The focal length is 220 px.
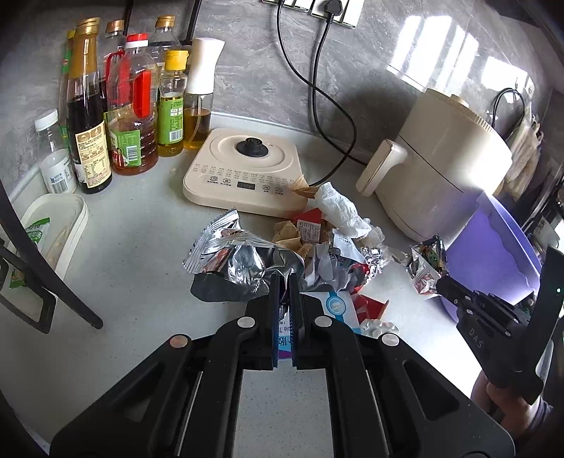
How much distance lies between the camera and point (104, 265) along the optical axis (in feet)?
0.569

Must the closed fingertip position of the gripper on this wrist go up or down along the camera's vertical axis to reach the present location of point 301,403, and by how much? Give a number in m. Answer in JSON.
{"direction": "down", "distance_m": 0.121}

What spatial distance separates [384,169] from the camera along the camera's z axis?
1.059 ft

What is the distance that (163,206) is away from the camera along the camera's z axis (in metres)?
0.254

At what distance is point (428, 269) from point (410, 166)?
0.192 meters

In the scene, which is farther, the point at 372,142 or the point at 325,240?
the point at 372,142

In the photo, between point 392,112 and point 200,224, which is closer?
point 200,224

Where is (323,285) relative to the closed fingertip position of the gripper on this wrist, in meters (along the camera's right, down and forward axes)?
(0.041, 0.023, 0.073)

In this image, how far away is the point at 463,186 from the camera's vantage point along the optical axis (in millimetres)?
245

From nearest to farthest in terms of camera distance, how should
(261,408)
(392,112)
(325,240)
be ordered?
(261,408), (325,240), (392,112)

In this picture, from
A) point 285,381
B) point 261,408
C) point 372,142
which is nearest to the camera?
point 261,408

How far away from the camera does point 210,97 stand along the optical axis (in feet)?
1.048

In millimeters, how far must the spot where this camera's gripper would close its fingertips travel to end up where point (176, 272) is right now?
128

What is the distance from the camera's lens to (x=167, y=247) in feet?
0.707

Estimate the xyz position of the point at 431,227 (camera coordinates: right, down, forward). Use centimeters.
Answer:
(25.7, 0.2, 30.7)

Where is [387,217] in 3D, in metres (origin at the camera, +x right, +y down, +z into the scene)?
(0.201, -0.015, 0.377)

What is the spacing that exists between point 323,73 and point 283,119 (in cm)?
12.9

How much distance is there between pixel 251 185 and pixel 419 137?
11.40 inches

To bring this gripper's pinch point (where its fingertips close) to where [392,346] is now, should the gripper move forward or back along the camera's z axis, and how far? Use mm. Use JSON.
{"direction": "back", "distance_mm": 73}

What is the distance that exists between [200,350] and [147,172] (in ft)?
1.045

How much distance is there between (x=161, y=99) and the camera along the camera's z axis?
10.30 inches

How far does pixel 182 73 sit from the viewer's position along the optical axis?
24.8 centimetres

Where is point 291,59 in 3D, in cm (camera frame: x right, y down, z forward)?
(1.9, -31.1, 31.8)

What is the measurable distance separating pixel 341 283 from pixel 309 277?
3.2 cm

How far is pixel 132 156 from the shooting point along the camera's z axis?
0.252 meters

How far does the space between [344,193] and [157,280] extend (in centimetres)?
33.5

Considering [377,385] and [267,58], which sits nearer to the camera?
[377,385]
